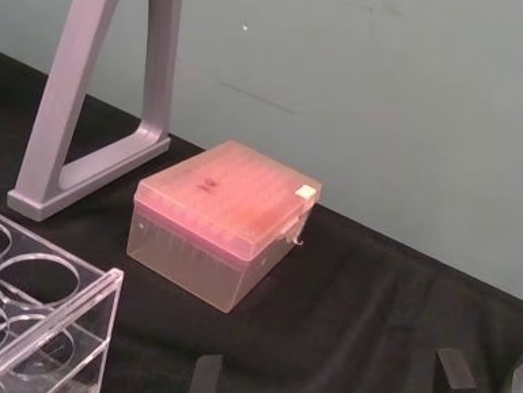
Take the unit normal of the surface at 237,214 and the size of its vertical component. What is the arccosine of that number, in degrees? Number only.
1

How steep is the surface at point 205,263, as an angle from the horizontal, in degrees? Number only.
87

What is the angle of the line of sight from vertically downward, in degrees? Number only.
62

